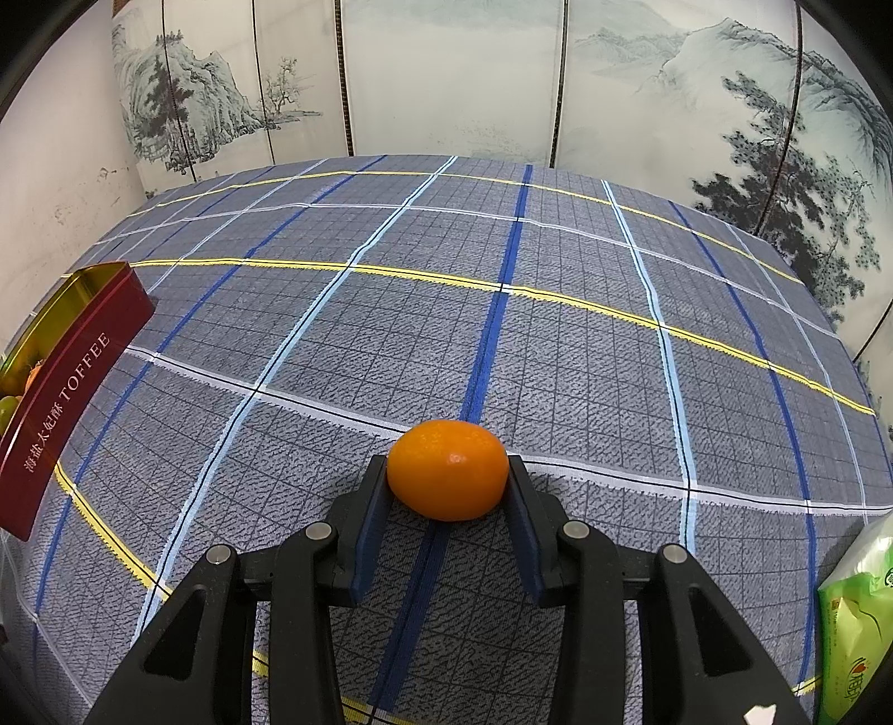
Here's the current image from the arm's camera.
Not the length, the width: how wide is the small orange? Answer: From the image, the width of the small orange is estimated at 38mm.
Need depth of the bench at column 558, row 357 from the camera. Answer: The depth of the bench is 165mm.
